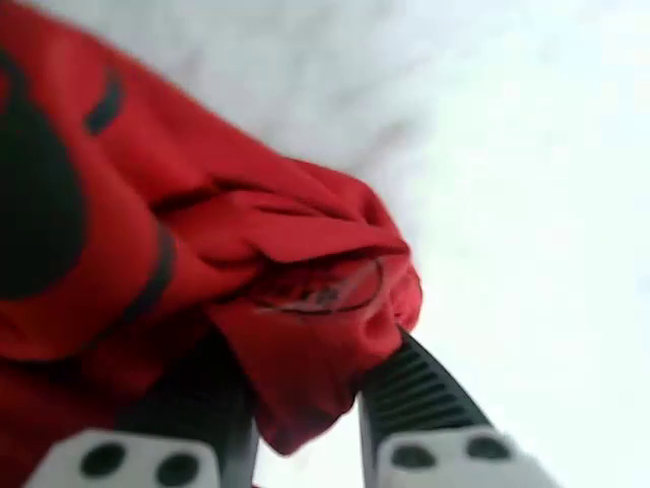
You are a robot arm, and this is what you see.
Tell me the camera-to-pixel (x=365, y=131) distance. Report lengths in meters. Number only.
0.122

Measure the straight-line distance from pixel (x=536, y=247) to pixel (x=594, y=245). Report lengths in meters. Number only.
0.017

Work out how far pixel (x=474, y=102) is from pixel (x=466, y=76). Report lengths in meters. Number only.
0.007

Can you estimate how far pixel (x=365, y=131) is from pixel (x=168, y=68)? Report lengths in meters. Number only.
0.052

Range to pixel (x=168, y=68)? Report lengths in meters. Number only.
0.116

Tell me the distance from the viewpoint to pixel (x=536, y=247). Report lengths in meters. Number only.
0.133

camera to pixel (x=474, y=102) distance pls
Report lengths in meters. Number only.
0.121

